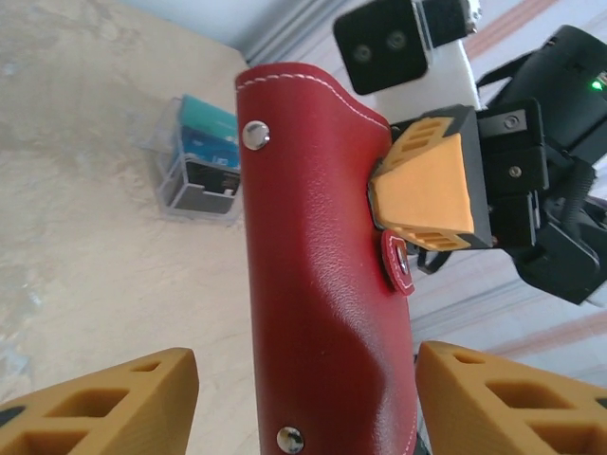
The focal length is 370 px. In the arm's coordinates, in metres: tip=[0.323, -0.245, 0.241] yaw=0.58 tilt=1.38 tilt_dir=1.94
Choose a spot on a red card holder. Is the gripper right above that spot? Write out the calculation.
Red card holder: pixel (334, 351)
Spot straight below the gripper: (302, 359)
Offset right in the image ≈ 0.004 m
Offset up in the image ≈ 0.002 m
Image right, in the arm's axes = (cos(yaw), sin(yaw)) = (cos(0.58), sin(0.58)) = (0.836, 0.548)
Image up, in the arm's axes = (-sin(yaw), cos(yaw)) = (-0.548, 0.836)
Move = offset right × image right + offset up × image up = 0.004 × (0.836, 0.548) + 0.002 × (-0.548, 0.836) = (0.002, 0.004) m
Target = tip + move = (0.323, -0.245) + (0.002, 0.004) = (0.325, -0.241) m
Distance to move = √(0.002² + 0.004²) = 0.004 m
Lined up (within 0.02 m)? 0.004 < 0.02, so yes
